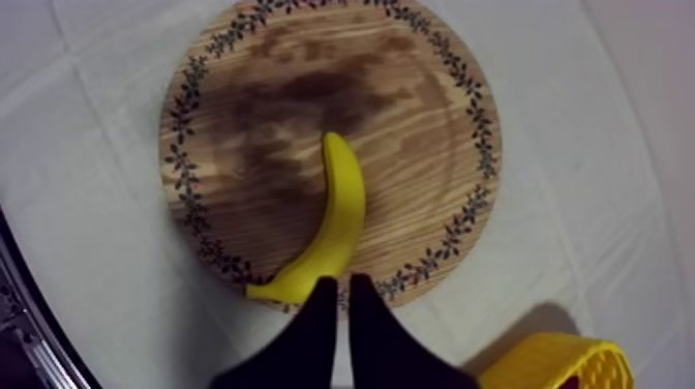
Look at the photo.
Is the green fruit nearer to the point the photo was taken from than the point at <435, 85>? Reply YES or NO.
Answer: no green fruit visible
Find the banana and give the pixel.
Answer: <336, 222>
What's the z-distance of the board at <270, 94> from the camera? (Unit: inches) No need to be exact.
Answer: 13 inches
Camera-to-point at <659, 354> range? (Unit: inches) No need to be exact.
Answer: 18 inches
